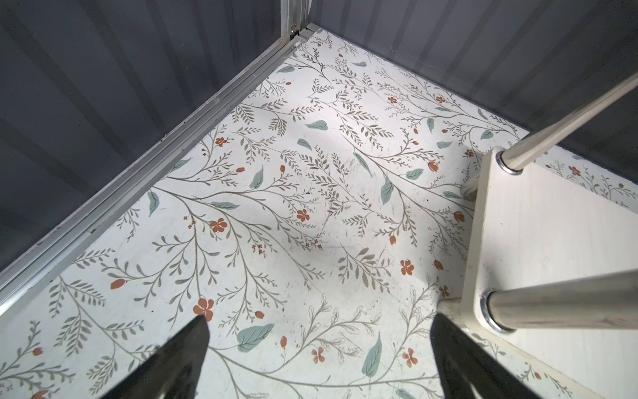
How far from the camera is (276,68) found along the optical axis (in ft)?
1.269

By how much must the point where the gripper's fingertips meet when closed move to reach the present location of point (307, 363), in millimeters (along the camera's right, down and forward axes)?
(-9, 84, 103)

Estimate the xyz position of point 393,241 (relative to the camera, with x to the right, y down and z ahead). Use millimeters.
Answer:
(86, 47, 260)

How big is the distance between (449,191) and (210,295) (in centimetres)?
31.0

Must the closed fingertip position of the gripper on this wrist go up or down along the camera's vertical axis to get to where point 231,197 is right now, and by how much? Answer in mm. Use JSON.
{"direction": "up", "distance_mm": 52}

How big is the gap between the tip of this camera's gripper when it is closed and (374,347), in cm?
15.0

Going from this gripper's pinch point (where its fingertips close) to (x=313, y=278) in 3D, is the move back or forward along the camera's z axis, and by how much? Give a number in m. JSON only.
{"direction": "forward", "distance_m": 0.135}

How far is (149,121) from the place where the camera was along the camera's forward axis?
0.302m

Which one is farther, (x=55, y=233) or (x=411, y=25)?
(x=411, y=25)

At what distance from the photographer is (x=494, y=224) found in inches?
8.39

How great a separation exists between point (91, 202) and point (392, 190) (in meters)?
0.376

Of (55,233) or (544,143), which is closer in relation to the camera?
(544,143)

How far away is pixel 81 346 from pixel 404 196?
33.9 centimetres

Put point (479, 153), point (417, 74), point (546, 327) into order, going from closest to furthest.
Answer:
1. point (546, 327)
2. point (479, 153)
3. point (417, 74)

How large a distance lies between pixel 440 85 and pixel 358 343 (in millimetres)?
464

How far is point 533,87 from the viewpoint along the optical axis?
0.381 m

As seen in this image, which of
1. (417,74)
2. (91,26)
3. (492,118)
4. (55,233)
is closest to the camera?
(91,26)

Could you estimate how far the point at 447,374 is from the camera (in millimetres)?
84

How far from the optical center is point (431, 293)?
241mm

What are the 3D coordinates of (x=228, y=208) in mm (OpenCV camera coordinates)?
(-101, 10, 248)

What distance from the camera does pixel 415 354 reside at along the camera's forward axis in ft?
0.699

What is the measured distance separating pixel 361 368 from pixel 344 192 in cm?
16.9

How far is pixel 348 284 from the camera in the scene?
0.761ft

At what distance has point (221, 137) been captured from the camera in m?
0.288

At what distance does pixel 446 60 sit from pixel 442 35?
42mm

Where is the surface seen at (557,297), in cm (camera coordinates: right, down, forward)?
(14.2, 5.5, 13.4)

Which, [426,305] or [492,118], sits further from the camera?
[492,118]
